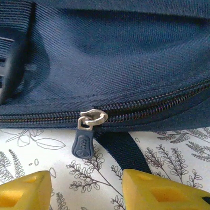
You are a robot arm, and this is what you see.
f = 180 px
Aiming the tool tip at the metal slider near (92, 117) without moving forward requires 0.003 m right and 0.029 m up.
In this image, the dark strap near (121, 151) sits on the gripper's right.
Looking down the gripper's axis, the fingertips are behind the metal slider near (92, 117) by 0.012 m.
